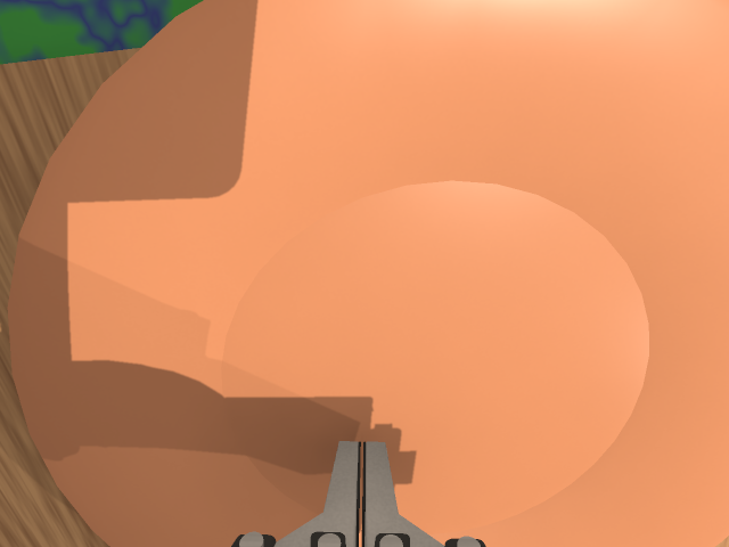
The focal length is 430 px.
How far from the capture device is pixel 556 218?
98mm

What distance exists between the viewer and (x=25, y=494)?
13.1 cm

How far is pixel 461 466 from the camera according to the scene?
128 mm

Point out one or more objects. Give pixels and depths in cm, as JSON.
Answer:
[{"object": "plate", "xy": [391, 274], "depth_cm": 10.2}]

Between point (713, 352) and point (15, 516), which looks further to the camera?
point (15, 516)

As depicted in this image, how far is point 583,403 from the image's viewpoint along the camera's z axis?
0.394 feet

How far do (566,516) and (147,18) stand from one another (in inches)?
6.74

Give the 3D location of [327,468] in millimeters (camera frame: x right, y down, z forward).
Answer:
(-11, 57, 126)

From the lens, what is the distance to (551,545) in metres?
0.136

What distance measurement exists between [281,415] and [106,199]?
0.069 meters

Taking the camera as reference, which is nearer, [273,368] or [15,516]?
[273,368]

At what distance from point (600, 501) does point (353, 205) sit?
0.386 feet

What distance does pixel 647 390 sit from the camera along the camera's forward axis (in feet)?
0.388

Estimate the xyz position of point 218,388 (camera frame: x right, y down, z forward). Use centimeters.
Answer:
(-3.8, 3.0, 11.3)

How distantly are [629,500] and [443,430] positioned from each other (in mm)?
61

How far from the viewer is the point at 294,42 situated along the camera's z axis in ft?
0.243

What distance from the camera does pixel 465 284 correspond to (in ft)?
0.341
